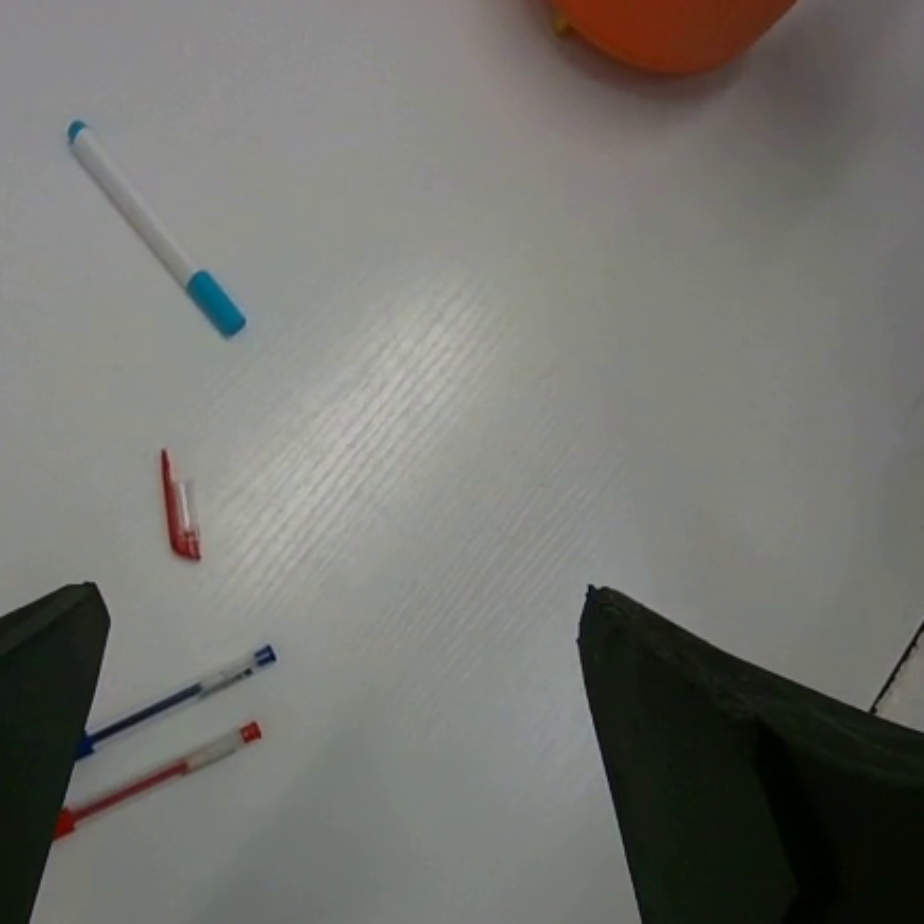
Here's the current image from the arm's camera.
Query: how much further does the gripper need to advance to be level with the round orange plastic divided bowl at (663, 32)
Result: 0.357 m forward.
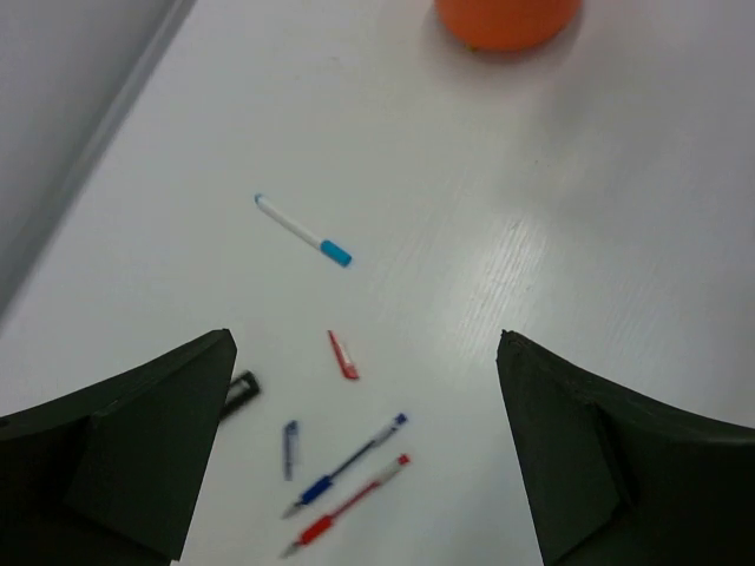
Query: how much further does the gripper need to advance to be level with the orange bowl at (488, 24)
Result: 0.357 m forward.
